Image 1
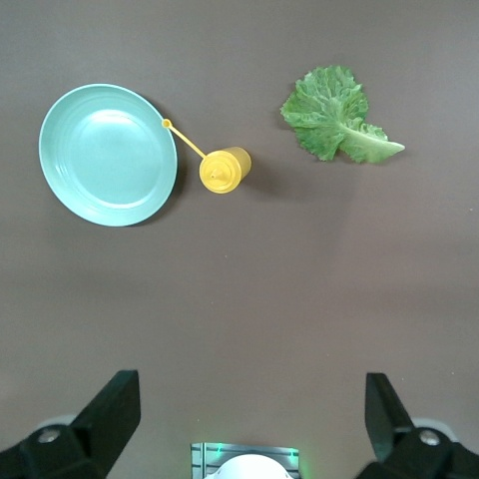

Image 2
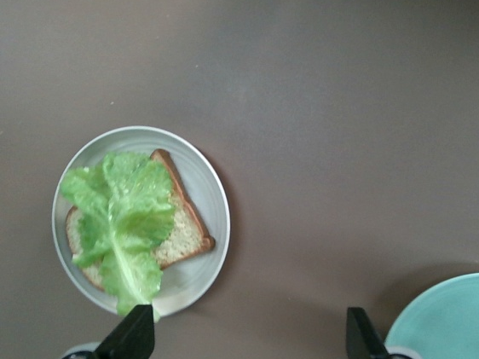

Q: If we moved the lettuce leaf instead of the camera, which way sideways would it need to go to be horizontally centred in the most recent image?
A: right
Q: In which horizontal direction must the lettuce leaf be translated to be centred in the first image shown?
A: left
